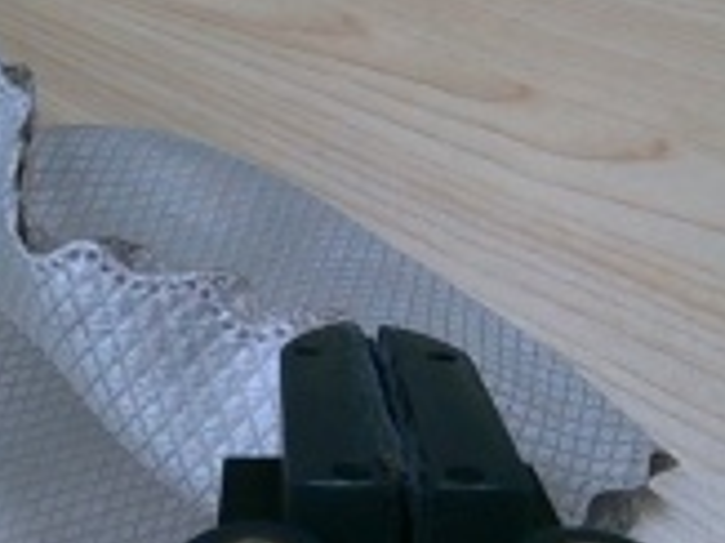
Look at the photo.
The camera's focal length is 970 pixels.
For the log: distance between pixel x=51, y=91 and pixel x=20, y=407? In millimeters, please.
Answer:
That's roughly 102 mm.
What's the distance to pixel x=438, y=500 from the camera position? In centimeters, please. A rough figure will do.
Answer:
It's roughly 8 cm from the lens.
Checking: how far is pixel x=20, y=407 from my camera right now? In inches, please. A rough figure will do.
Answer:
About 7 in.
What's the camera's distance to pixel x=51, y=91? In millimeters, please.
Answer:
244 mm.
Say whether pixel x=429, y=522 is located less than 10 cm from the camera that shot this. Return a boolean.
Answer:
True
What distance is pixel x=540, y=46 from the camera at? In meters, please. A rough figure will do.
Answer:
0.23 m.
